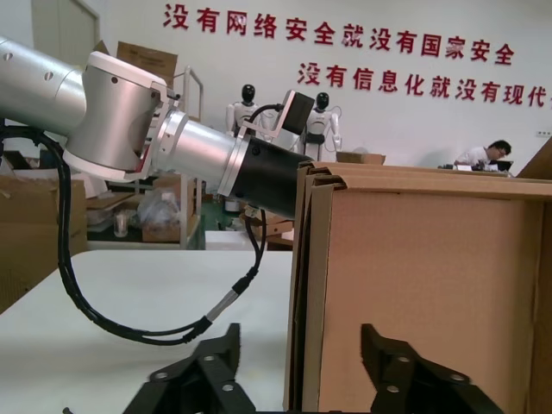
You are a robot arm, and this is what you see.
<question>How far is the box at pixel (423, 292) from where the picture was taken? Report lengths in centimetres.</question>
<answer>22.4 centimetres</answer>
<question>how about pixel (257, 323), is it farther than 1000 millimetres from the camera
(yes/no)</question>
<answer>no</answer>
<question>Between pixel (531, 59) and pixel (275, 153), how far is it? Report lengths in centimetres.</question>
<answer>564.7 centimetres</answer>
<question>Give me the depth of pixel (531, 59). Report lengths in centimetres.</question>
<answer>445.3 centimetres</answer>
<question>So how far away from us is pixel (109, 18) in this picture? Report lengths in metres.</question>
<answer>3.992 metres</answer>
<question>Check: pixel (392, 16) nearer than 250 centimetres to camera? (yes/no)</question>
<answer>no</answer>
